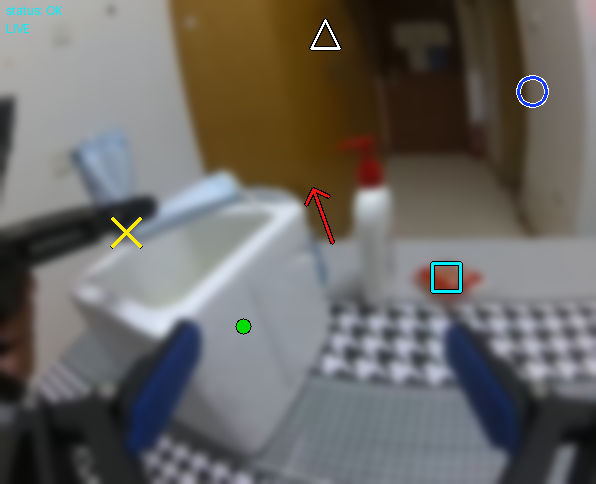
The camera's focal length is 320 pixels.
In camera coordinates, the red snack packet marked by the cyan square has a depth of 36 cm.
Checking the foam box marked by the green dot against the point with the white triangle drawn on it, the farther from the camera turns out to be the point with the white triangle drawn on it.
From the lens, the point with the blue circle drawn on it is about 127 cm away.
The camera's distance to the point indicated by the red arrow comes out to 161 cm.
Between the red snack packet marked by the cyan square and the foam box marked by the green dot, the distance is 26 cm.
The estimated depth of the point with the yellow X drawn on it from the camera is 20 cm.
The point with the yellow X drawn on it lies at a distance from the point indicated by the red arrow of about 145 cm.
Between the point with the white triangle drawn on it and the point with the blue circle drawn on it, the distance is 135 cm.
